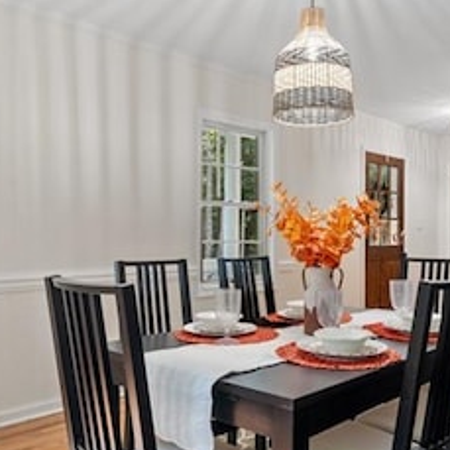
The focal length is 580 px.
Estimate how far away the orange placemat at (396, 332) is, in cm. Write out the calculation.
Edge pixels: (365, 328), (438, 340)
Physical size: about 27.6 cm
Apparent size = sqrt((438 - 365)^2 + (340 - 328)^2) = 74 px
Distance = focal length * physical size / apparent size = 580 * 27.6 / 74 = 216.3 cm
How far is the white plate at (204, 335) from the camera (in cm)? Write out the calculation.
Edge pixels: (179, 332), (258, 331)
Physical size: about 29.7 cm
Apparent size = sqrt((258 - 179)^2 + (332 - 331)^2) = 79 px
Distance = focal length * physical size / apparent size = 580 * 29.7 / 79 = 218.1 cm
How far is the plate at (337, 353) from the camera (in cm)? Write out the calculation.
Edge pixels: (296, 347), (389, 350)
Physical size: about 29.0 cm
Apparent size = sqrt((389 - 296)^2 + (350 - 347)^2) = 93 px
Distance = focal length * physical size / apparent size = 580 * 29.0 / 93 = 180.9 cm
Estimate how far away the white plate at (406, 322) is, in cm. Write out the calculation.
Edge pixels: (381, 321), (440, 322)
Physical size: about 23.0 cm
Apparent size = sqrt((440 - 381)^2 + (322 - 321)^2) = 59 px
Distance = focal length * physical size / apparent size = 580 * 23.0 / 59 = 226.1 cm
